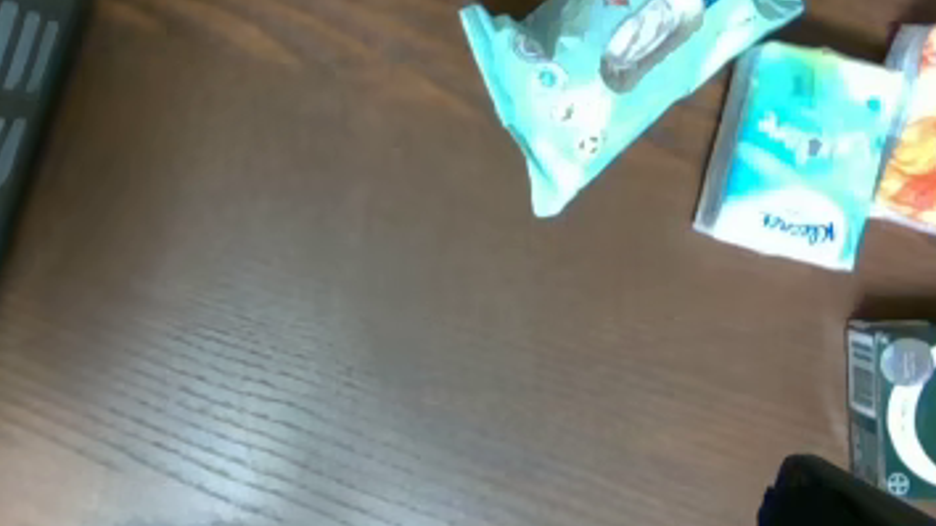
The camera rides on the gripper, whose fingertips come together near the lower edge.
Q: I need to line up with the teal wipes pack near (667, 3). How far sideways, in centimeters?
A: right: 11.3cm
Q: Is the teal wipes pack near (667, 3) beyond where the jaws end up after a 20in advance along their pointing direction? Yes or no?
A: no
